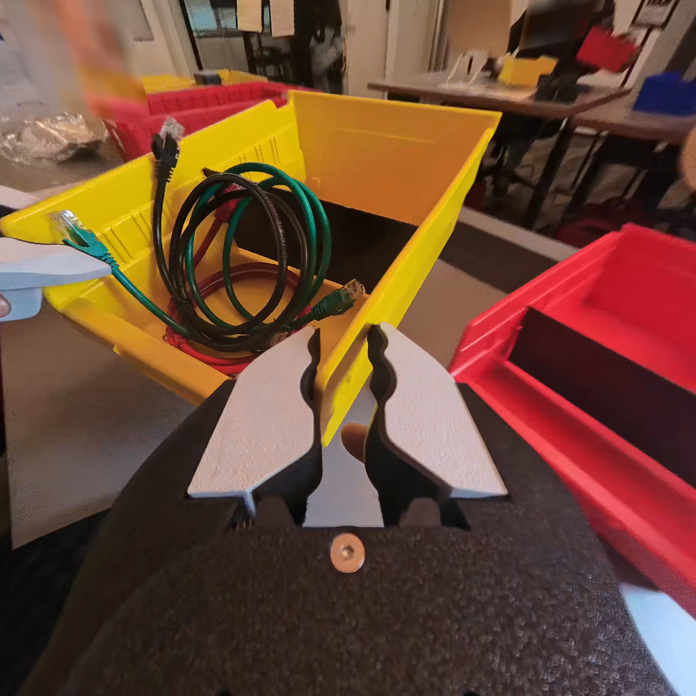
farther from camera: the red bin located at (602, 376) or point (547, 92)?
point (547, 92)
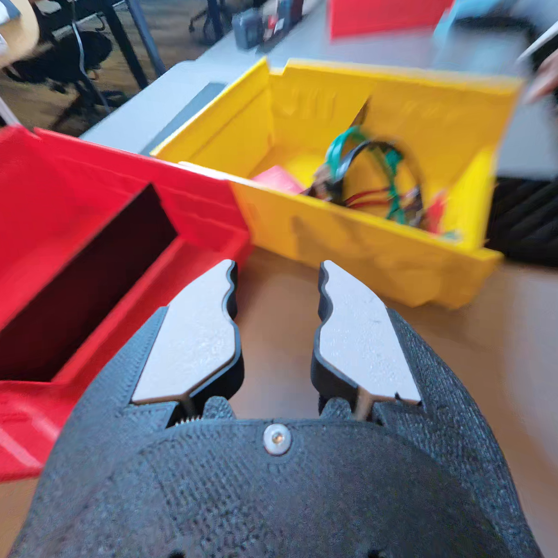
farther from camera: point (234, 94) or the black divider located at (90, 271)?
point (234, 94)
